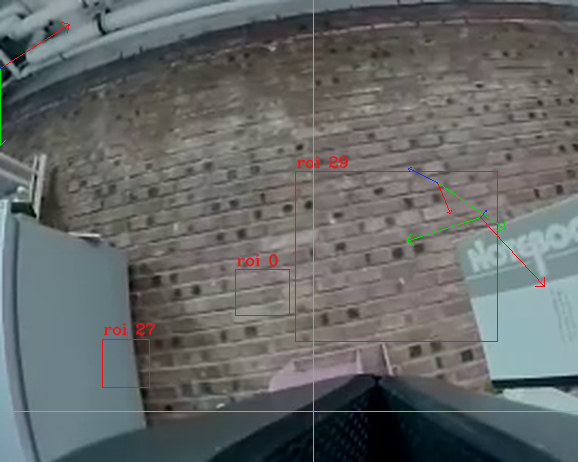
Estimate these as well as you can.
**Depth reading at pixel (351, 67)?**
About 129.9 centimetres

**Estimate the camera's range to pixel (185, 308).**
About 122.2 centimetres

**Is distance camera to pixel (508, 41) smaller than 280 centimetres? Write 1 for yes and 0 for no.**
1

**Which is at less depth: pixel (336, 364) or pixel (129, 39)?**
Pixel (336, 364)

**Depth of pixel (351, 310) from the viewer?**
About 109.8 centimetres

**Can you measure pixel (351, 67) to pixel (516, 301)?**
About 133.7 centimetres

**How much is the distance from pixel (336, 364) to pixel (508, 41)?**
About 165.5 centimetres

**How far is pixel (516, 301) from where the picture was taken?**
About 21.0 centimetres

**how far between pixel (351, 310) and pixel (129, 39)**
About 166.7 centimetres

